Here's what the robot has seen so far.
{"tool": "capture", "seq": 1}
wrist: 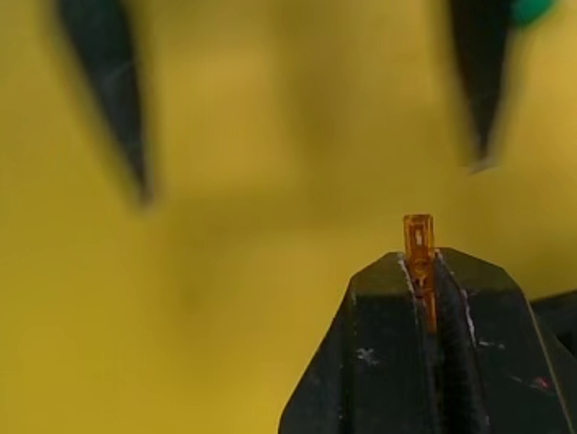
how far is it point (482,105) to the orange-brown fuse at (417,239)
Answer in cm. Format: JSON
{"result_cm": 5.6}
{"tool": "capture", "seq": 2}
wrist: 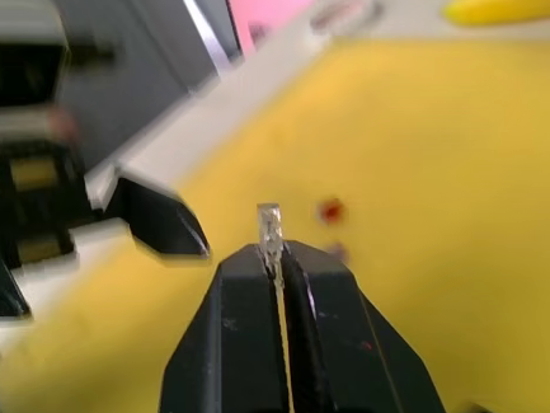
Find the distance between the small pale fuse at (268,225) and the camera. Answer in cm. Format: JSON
{"result_cm": 9.7}
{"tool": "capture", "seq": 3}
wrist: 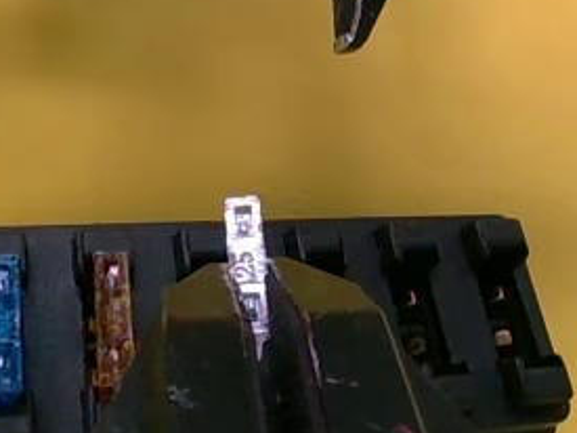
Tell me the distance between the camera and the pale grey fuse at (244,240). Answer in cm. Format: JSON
{"result_cm": 10.4}
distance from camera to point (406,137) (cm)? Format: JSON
{"result_cm": 17.6}
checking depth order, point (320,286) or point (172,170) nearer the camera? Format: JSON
{"result": "point (320,286)"}
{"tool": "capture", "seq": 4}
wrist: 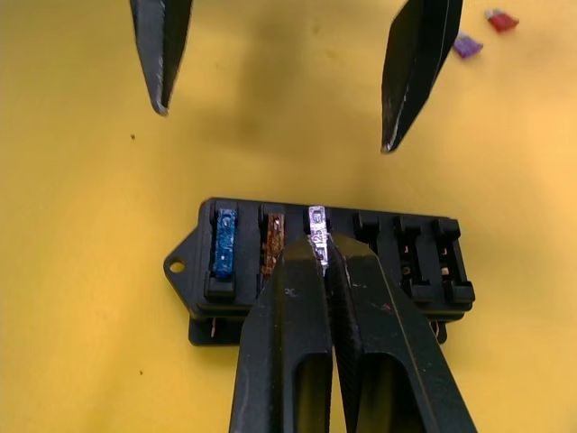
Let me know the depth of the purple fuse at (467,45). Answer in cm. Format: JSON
{"result_cm": 21.3}
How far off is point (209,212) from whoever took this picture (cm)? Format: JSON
{"result_cm": 11.4}
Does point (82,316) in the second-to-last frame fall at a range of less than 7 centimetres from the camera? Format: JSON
{"result": false}
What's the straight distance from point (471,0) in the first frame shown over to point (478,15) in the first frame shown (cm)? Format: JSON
{"result_cm": 0.4}
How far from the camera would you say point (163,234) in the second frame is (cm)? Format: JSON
{"result_cm": 20.3}
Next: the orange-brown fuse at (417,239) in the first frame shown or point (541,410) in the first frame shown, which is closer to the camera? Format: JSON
{"result": "point (541,410) in the first frame shown"}
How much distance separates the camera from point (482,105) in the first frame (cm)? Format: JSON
{"result_cm": 13.8}
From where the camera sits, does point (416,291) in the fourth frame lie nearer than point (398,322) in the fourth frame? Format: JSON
{"result": false}
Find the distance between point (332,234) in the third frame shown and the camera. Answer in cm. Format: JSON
{"result_cm": 12.8}
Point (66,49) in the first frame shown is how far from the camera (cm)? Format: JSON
{"result_cm": 13.2}
